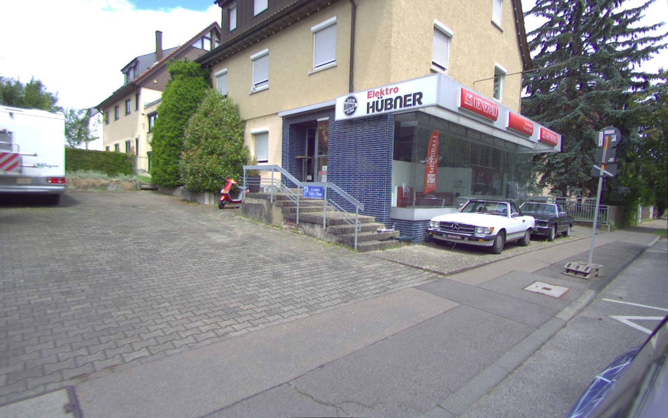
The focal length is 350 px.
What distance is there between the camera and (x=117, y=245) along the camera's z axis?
21.6 feet

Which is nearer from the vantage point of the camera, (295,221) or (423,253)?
(423,253)

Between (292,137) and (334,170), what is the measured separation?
2.72m

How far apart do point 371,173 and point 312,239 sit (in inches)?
107

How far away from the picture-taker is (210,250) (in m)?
6.70

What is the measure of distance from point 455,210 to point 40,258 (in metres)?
9.96

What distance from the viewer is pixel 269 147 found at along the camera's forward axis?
44.5ft

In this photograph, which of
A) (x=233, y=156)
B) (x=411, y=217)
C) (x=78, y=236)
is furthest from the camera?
(x=233, y=156)

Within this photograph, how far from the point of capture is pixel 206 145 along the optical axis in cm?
1360

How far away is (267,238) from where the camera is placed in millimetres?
8198

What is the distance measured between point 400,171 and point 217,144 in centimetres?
756

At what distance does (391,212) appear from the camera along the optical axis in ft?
31.9

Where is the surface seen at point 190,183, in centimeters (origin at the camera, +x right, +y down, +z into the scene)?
(-549, -81, 1365)

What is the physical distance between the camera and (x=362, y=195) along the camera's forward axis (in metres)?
10.2

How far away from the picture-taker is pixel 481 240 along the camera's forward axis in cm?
838

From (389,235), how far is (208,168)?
7.90 meters

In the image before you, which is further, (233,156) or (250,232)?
(233,156)

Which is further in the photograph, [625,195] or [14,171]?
[625,195]

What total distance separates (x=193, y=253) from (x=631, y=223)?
28059 mm

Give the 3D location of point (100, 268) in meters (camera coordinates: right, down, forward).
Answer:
(-3.41, 0.90, 5.13)

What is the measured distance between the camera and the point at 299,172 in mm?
13075

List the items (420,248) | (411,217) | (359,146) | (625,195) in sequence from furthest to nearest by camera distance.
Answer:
(625,195) → (359,146) → (411,217) → (420,248)

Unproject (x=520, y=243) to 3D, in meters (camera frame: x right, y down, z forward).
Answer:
(5.13, 0.98, 9.26)
